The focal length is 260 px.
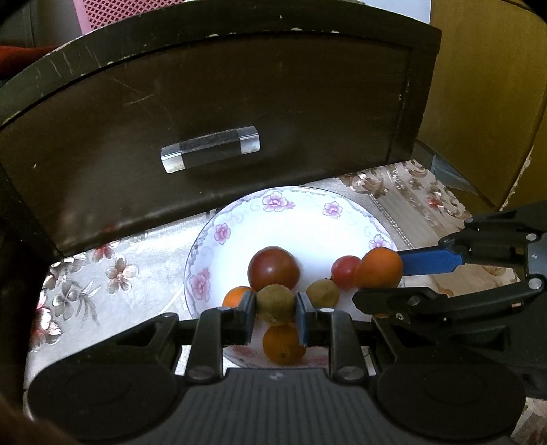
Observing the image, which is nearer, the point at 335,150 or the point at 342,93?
the point at 342,93

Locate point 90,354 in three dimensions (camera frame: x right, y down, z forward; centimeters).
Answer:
(-5.5, 3.5, 5.5)

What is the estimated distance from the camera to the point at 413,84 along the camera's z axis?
22.7 cm

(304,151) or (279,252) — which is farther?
(304,151)

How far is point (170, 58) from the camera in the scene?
5.90 inches

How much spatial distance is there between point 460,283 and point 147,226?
34.6 cm

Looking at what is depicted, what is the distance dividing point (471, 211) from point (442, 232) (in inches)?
22.36

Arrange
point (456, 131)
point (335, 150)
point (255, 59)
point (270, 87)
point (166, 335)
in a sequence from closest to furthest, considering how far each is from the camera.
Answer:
point (166, 335)
point (255, 59)
point (270, 87)
point (335, 150)
point (456, 131)

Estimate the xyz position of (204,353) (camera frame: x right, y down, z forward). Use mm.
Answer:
(-21, 35, 70)

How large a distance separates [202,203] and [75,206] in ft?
0.483

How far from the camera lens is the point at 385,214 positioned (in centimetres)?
27.3

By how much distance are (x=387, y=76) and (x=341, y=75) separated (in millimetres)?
60

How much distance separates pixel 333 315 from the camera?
0.096m

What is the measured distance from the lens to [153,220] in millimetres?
260

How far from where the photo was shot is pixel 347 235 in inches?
9.48

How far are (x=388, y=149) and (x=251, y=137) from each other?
0.632ft

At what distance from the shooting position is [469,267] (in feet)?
0.725

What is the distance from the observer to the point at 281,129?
23.6 cm

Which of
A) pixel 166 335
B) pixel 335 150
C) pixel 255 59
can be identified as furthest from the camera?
pixel 335 150

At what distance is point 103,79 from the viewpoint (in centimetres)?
13.8

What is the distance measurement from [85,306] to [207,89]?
0.245 meters

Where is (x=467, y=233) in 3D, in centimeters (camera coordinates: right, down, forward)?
(12.0, -0.2, 12.5)

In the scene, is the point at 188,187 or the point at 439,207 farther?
the point at 439,207
